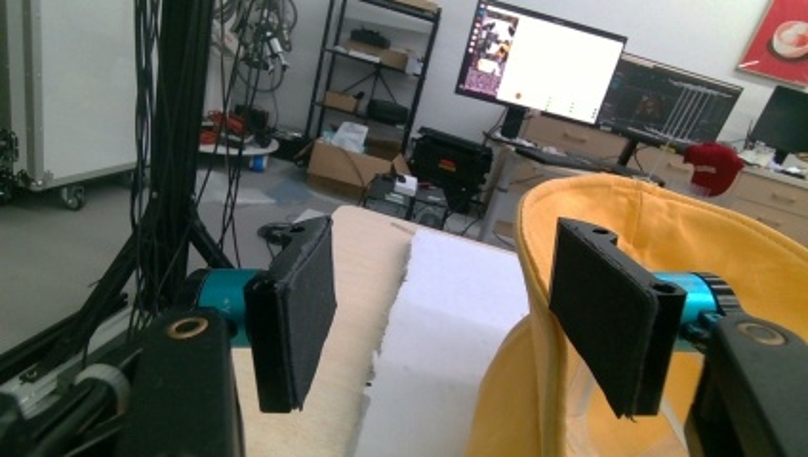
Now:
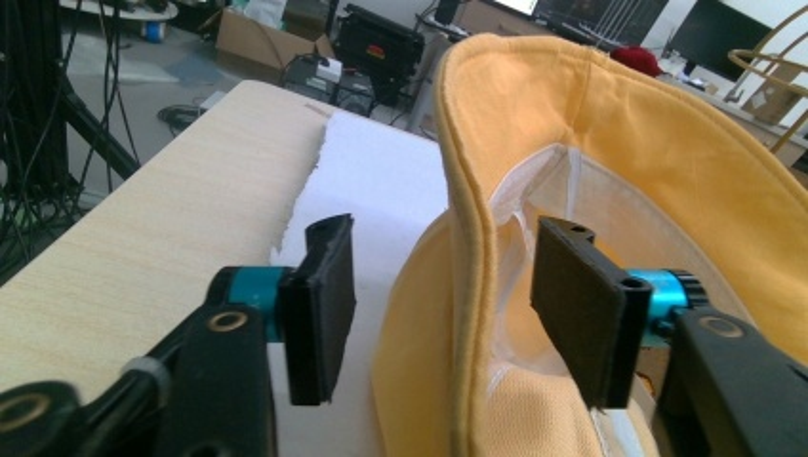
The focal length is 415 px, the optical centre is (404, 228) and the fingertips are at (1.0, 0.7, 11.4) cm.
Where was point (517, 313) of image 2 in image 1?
[598, 417]
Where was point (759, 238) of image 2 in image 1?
out of view
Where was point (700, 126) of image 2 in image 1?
[754, 241]
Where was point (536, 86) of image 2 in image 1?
[596, 213]
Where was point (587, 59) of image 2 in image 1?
[639, 189]
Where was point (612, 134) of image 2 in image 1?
[670, 249]
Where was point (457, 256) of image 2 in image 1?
[538, 351]
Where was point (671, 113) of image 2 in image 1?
[724, 230]
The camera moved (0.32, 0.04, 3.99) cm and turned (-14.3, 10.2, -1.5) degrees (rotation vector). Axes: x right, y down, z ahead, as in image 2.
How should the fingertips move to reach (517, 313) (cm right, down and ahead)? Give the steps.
Same point in image 1: (598, 417)
Lens distortion: small, but there's too little parallax to triangulate reliably
Depth by eye ≈ 19.5 cm
Right of the camera = (x − centre x) × depth ÷ focal length = (517 − 404) × 19.5 ÷ 415 = 5.3 cm
Down from the camera = (y − centre y) × depth ÷ focal length = (313 − 228) × 19.5 ÷ 415 = 4.0 cm
From the fingertips = (right, down, depth) − fingertips = (5.3, 4.0, 19.5) − (1.0, 0.7, 11.4) = (4.3, 3.3, 8.1) cm
Is that point where the fingertips would close? no
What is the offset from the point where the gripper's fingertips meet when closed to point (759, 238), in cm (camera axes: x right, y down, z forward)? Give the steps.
Same point in image 1: out of view, so can't triangulate
Depth by eye ≈ 16.7 cm
Right of the camera ≈ 14.5 cm
Down from the camera ≈ 0.4 cm
From the fingertips = (right, down, depth) − fingertips = (14.5, 0.4, 16.7) − (1.0, 0.7, 11.4) = (13.5, -0.3, 5.3) cm
Is that point where the fingertips would close? no
